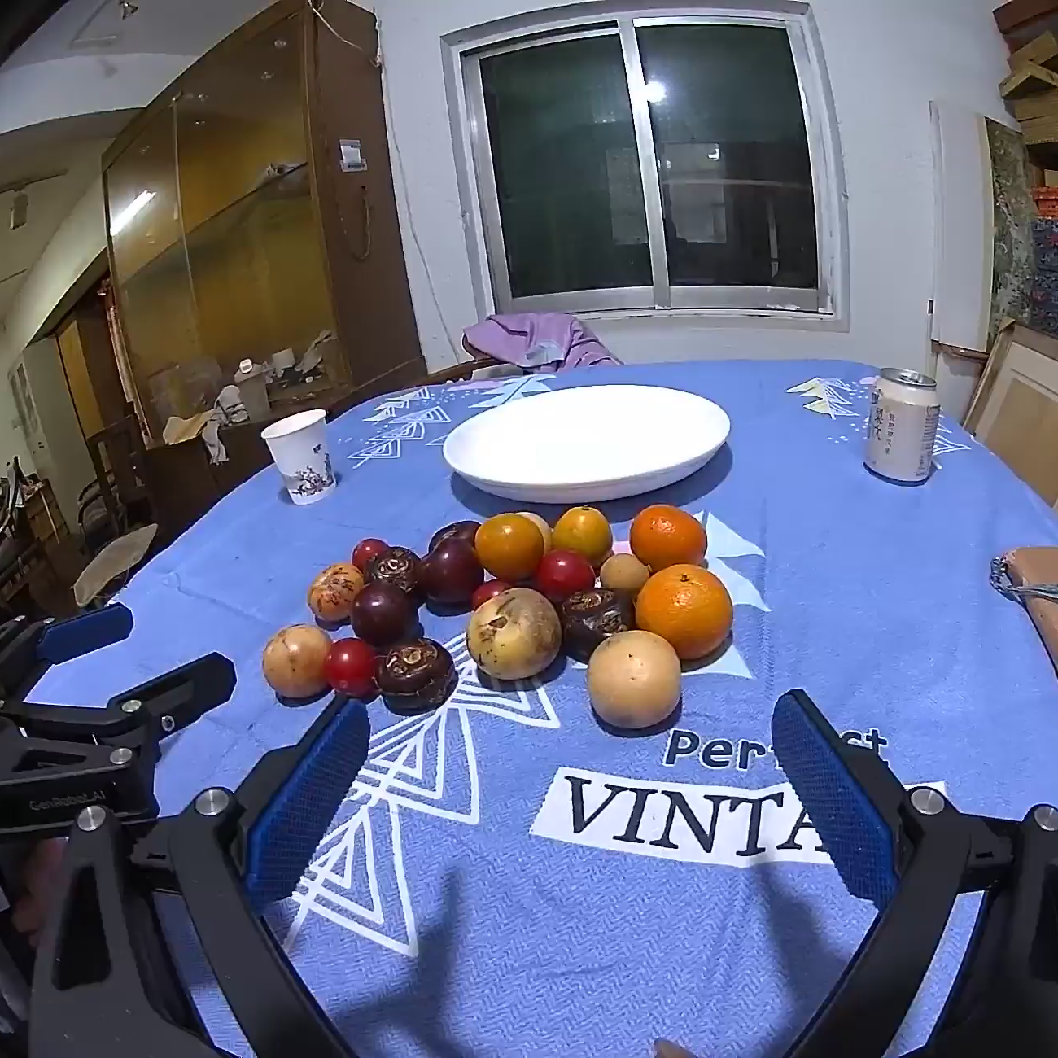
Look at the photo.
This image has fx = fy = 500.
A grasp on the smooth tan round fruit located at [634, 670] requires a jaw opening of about 3.9 cm.
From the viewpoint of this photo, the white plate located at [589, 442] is 48.2 cm away.
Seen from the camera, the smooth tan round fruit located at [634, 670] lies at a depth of 20.2 cm.
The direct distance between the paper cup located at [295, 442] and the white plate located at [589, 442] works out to 29.4 cm.
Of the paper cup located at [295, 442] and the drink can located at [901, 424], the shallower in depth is the drink can.
